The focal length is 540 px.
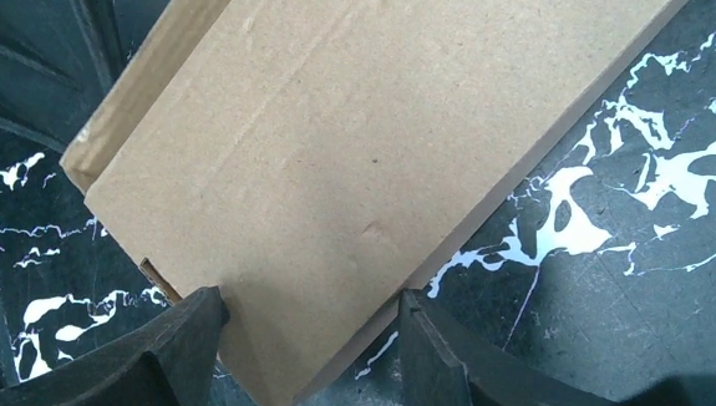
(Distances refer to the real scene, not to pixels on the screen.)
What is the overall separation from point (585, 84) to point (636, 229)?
0.064m

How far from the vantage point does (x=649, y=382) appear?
0.164 meters

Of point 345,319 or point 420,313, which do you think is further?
point 345,319

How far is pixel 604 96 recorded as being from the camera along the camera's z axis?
17.5cm

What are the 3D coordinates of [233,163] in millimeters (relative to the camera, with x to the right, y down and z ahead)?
(-35, -11, 151)

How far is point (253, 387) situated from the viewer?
145mm

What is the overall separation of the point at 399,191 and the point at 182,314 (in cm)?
6.0

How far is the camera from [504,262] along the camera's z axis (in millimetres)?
179

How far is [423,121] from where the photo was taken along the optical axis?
0.137 meters

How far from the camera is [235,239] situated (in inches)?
5.88

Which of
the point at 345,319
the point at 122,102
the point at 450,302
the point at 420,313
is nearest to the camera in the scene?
the point at 420,313

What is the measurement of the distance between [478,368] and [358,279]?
57 mm

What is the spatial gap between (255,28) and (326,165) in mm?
44

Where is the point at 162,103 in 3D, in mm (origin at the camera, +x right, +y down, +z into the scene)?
(-58, -29, 159)

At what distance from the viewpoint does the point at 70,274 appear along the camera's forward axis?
0.229 m

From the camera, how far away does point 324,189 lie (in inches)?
5.65

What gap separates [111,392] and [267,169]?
83mm

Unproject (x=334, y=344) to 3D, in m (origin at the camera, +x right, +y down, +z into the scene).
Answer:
(-0.006, 0.037, 0.139)

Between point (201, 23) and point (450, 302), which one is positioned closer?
point (201, 23)

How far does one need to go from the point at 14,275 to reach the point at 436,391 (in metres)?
0.227

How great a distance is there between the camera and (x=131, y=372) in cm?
8.2

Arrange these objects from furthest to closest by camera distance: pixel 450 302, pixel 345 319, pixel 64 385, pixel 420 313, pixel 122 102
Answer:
pixel 450 302, pixel 122 102, pixel 345 319, pixel 420 313, pixel 64 385

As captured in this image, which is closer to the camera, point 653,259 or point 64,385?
point 64,385
